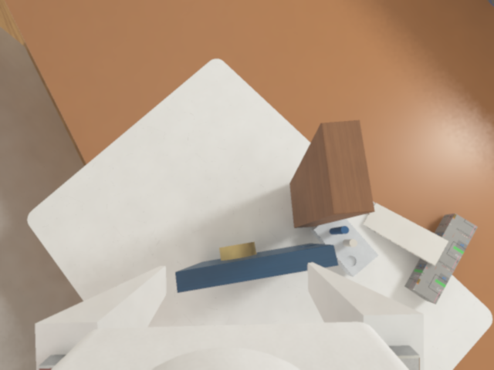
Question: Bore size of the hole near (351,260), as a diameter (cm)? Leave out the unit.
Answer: 1.5

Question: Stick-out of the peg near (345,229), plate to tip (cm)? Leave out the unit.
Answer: 5.9

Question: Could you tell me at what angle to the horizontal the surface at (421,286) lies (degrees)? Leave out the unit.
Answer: 0

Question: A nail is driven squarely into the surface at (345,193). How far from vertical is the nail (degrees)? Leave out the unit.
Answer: 0

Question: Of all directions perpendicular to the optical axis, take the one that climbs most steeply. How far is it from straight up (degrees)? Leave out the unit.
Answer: 78

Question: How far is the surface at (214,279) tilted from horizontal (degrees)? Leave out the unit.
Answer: 0

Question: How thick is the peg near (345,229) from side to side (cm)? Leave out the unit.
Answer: 1.0

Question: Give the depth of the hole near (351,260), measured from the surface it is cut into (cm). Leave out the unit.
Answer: 0.3

